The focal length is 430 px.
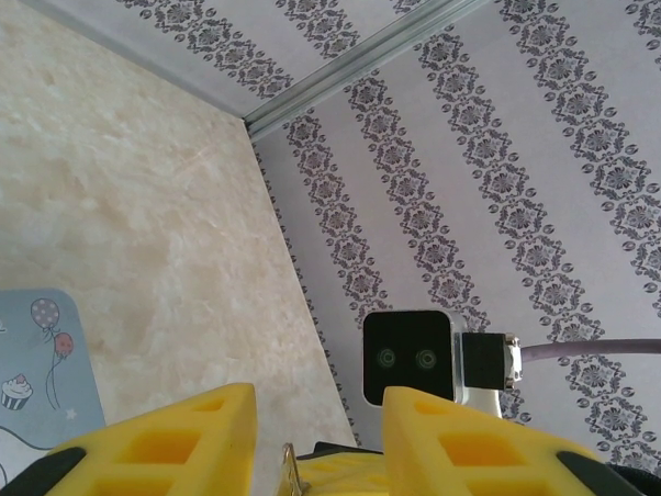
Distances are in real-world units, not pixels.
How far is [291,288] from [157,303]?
10.86 inches

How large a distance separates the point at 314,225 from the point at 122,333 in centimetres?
45.8

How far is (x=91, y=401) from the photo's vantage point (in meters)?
0.232

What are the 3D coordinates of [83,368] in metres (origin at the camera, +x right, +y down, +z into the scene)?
(-0.138, 0.067, 0.235)

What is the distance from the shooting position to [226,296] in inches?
19.95

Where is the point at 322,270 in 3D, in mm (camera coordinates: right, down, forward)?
(-15, 40, 765)

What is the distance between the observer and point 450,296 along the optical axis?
2.227ft

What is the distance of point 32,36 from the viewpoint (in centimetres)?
39.7

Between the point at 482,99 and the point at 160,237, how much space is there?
1.714ft

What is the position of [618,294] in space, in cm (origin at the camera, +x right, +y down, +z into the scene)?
(39.2, 6.3, 59.5)

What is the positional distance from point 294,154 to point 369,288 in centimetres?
28.3

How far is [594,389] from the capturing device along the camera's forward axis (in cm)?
60.0

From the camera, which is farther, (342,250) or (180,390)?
(342,250)

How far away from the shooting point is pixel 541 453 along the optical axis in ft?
0.211

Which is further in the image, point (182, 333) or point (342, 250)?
point (342, 250)

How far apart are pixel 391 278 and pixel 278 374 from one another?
268 mm

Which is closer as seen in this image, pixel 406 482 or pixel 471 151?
pixel 406 482

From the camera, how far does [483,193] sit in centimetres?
66.9

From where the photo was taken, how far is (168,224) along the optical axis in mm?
466

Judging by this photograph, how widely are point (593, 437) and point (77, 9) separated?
0.847 meters

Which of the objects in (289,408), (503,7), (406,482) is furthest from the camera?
(503,7)

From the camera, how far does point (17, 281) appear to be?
0.295 m

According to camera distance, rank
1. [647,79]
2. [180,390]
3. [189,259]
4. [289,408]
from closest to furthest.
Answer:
[180,390], [189,259], [289,408], [647,79]
